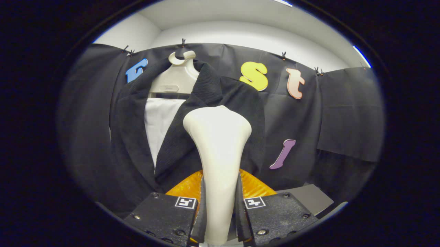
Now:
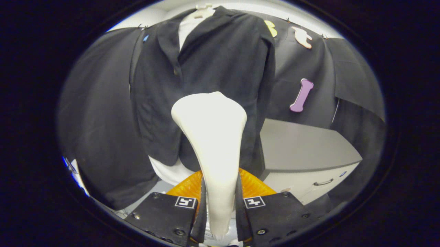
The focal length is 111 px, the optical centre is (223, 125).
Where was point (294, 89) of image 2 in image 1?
[276, 152]
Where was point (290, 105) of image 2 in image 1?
[270, 166]
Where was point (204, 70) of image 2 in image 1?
hidden
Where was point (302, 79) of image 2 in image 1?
[285, 141]
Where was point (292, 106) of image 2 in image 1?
[272, 166]
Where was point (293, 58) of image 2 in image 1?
[280, 118]
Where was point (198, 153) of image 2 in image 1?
moved
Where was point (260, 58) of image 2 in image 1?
hidden
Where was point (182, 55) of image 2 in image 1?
[156, 178]
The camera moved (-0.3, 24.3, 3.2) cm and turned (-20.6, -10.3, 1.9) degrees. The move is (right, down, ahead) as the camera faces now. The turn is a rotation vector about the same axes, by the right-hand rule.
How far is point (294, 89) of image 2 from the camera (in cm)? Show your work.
In image 1: (276, 152)
Lens distortion: too large to triangulate
Estimated depth ~ 62.0 cm
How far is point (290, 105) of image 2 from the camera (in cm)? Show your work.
In image 1: (270, 166)
Lens distortion: too large to triangulate
Estimated depth ~ 68.7 cm
